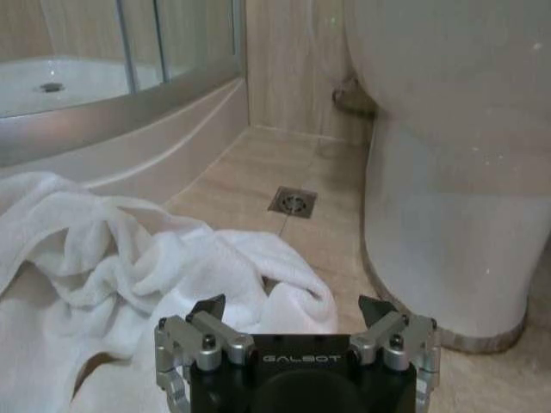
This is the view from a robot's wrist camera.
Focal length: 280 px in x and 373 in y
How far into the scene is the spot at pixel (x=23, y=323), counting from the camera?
37.2 cm
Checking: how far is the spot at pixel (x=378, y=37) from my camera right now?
32.6 cm
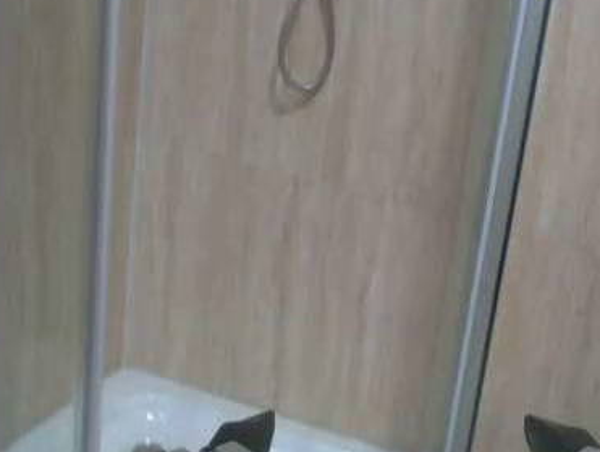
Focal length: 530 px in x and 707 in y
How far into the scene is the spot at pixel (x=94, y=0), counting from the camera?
47.9 cm
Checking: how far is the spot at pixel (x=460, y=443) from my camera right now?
81.5 cm
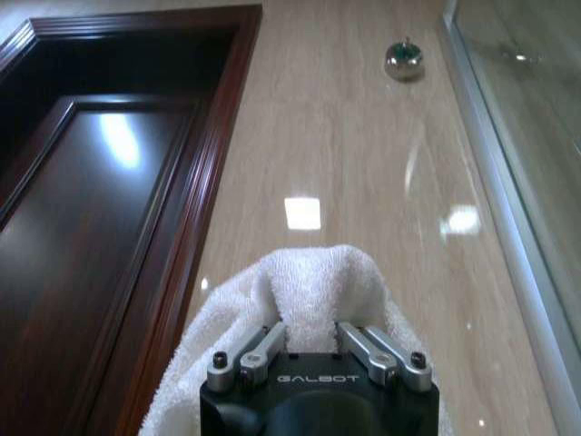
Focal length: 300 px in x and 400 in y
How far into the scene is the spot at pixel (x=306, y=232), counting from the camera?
53.9 cm
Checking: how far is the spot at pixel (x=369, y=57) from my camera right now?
75.5 cm
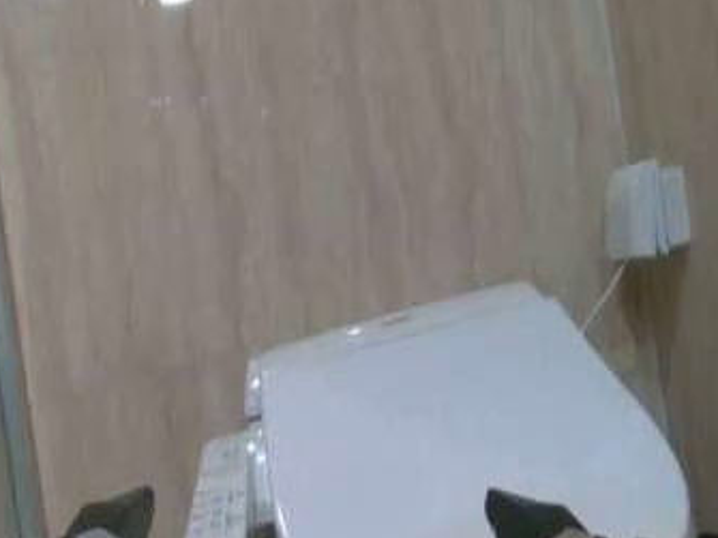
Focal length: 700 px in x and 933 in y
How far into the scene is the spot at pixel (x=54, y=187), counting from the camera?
112.9 cm
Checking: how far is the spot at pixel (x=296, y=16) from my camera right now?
120.9 cm
